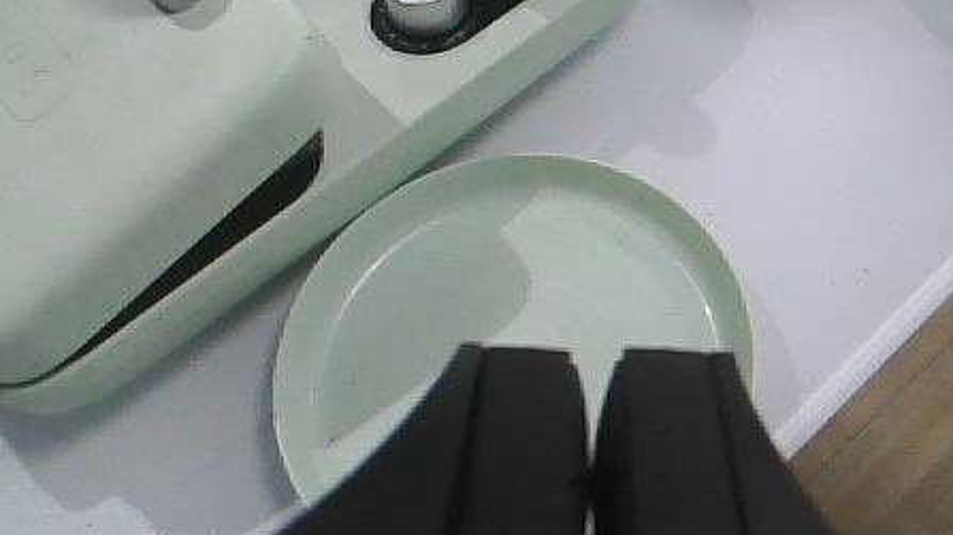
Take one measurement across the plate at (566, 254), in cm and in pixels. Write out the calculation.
Real span ≈ 17.7 cm
Edge pixels: (278, 360), (717, 245)
Apparent span = √((717 − 278)² + (360 − 245)²) = 454 px
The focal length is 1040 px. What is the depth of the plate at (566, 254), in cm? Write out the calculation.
Depth = focal length × real span ÷ apparent span = 1040 × 17.7 ÷ 454 = 40.5 cm
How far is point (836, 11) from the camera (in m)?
0.512
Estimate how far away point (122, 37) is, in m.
0.364
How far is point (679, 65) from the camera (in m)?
0.499
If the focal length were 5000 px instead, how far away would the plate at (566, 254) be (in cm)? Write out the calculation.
Depth = focal length × real span ÷ apparent span = 5000 × 17.7 ÷ 454 = 194.9 cm
